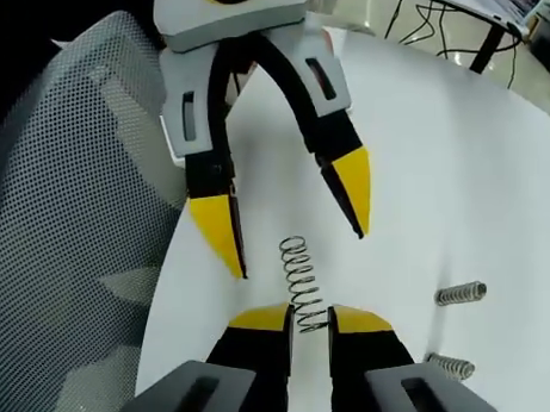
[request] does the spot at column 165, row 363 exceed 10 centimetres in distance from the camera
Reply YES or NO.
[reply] YES.
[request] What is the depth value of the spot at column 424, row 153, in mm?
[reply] Around 244 millimetres.
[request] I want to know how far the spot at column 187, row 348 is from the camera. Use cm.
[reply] It's 18.1 centimetres away.
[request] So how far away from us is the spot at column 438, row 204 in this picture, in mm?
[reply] It's about 219 millimetres away.
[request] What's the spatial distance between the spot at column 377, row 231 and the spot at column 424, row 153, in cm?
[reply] Close to 11.6 centimetres.
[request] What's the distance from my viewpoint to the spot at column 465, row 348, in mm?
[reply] I'd estimate 158 millimetres.
